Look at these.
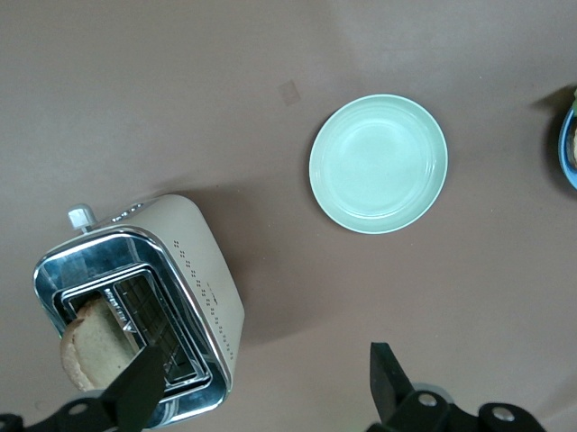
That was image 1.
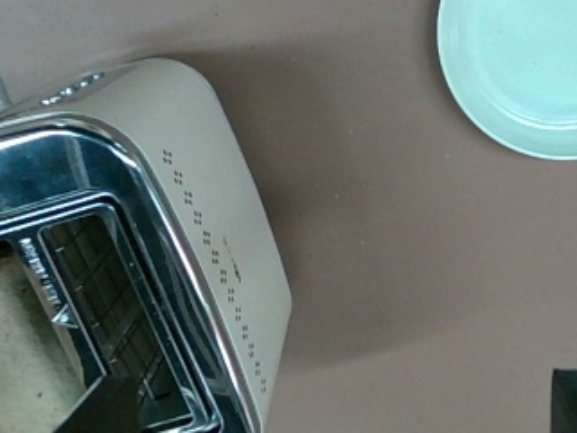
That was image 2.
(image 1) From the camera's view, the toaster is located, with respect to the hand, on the left.
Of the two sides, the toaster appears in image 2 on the left.
